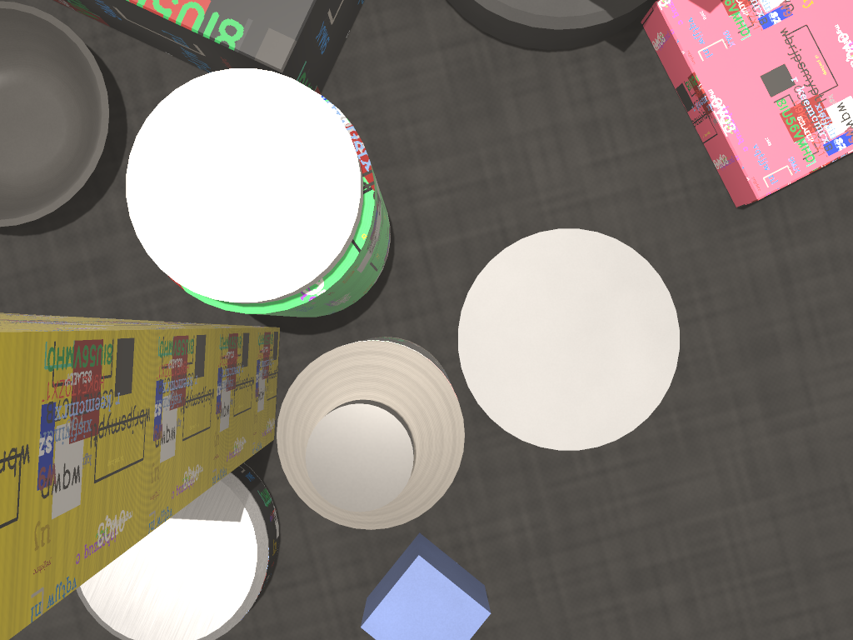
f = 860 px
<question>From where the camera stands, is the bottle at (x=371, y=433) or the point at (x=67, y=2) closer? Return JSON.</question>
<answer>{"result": "bottle at (x=371, y=433)"}</answer>
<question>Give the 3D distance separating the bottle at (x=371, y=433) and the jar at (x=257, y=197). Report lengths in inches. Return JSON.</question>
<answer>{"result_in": 3.0}</answer>
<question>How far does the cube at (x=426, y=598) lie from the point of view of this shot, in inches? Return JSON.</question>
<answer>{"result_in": 14.1}</answer>
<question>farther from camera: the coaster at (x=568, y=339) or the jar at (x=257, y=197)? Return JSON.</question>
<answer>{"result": "coaster"}</answer>
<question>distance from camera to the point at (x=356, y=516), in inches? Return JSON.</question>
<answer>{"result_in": 10.8}</answer>
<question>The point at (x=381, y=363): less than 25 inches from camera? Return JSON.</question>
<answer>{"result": true}</answer>
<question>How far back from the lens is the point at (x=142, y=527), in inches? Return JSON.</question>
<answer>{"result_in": 8.4}</answer>
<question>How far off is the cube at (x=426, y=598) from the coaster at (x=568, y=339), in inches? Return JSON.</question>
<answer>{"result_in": 5.1}</answer>
